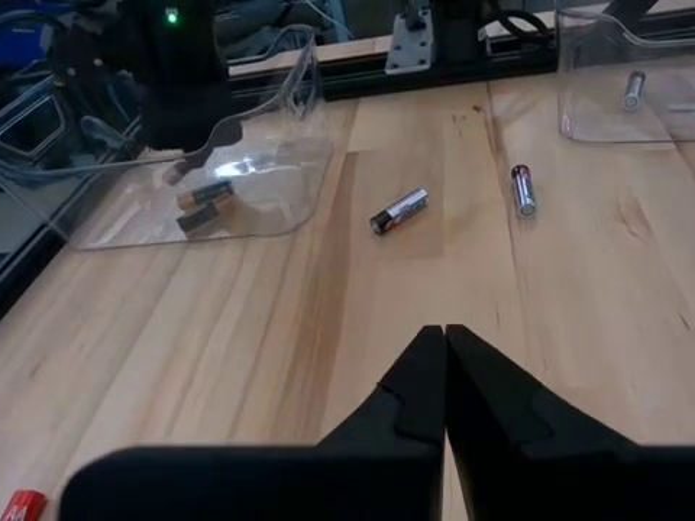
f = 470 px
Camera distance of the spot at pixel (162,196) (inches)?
~14.6 inches
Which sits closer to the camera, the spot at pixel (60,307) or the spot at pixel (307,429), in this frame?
The spot at pixel (307,429)
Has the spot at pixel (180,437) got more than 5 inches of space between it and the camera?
Yes
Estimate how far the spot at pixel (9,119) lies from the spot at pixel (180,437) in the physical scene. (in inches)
~12.3 inches
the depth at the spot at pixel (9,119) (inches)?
~16.1 inches
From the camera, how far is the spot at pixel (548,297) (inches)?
~10.7 inches
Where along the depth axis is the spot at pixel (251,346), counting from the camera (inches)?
~11.9 inches
